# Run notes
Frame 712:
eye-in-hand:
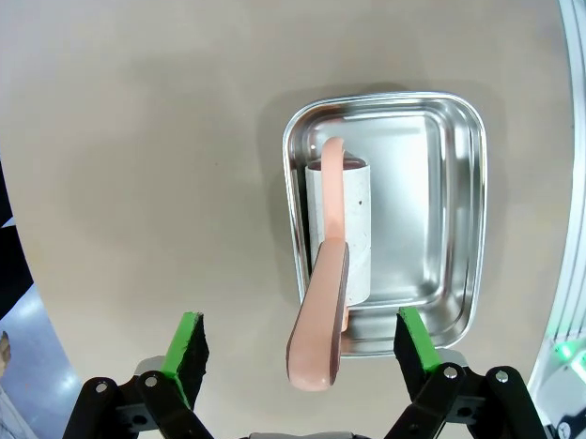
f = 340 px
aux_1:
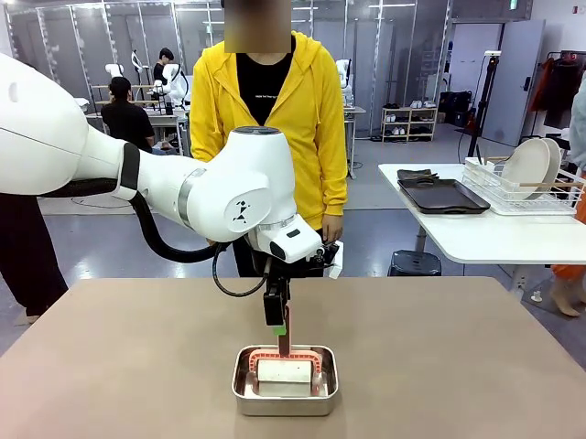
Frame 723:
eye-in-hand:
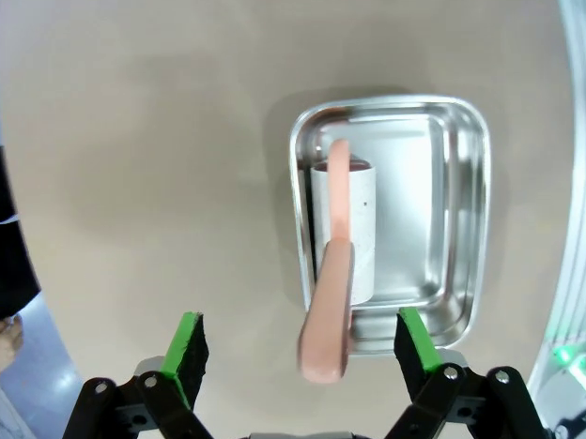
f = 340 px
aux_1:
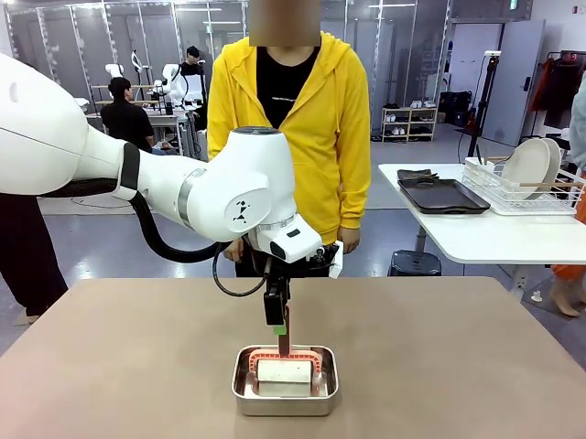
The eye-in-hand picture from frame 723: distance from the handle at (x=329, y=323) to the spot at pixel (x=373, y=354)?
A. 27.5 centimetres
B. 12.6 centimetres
B
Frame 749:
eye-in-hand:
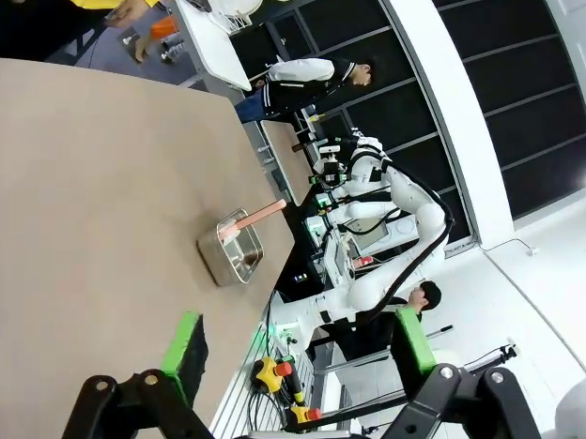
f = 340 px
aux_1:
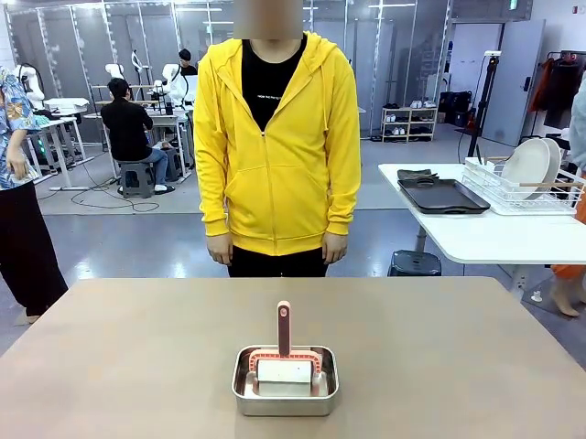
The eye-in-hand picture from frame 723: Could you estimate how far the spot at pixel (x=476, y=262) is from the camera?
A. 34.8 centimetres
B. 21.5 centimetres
B
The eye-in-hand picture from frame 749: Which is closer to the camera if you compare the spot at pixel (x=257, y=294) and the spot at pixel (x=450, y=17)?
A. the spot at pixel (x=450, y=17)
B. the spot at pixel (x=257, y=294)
B
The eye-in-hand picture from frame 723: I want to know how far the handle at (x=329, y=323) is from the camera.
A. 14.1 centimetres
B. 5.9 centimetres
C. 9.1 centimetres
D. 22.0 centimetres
A
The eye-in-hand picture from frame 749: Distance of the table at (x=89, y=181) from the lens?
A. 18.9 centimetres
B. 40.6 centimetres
B
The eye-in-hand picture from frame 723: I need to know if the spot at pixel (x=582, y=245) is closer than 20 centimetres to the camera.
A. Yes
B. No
B
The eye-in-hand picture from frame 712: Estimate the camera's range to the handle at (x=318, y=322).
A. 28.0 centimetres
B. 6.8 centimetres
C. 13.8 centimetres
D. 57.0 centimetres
C
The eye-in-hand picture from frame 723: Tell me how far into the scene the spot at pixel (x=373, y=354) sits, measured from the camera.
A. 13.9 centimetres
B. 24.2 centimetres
B
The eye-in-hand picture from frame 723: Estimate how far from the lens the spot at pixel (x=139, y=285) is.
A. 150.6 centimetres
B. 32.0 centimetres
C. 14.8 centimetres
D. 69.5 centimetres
B
